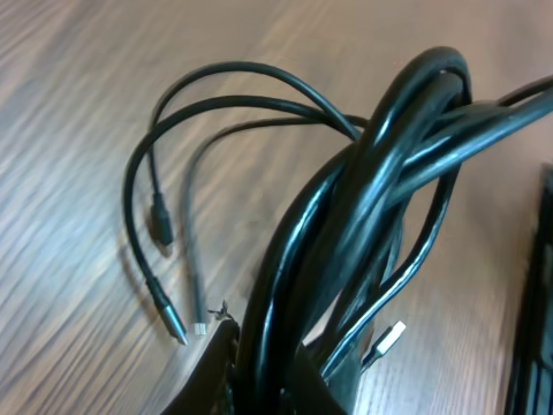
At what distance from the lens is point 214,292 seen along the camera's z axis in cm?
25.9

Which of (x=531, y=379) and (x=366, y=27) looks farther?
(x=366, y=27)

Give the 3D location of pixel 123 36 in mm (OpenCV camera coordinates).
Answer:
(-115, -128, 275)

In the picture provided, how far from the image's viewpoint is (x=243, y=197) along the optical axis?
285 millimetres

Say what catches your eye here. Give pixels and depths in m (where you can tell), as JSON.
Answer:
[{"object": "white-tipped plug", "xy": [389, 338], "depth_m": 0.312}, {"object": "cables", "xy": [378, 150]}]

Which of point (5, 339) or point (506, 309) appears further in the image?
point (506, 309)

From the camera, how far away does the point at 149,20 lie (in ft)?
0.944

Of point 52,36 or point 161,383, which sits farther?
point 52,36

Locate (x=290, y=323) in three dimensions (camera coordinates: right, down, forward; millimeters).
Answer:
(3, 24, 79)

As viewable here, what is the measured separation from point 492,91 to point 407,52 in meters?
0.136

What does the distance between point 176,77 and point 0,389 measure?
229 millimetres

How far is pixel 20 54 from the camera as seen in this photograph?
24.0 cm

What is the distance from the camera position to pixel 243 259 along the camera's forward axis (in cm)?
27.3

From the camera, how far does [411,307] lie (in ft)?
1.082

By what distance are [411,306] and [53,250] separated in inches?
11.10

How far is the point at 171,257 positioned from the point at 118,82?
132mm

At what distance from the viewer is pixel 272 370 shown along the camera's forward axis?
0.258 ft

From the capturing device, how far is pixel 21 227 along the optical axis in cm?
21.7
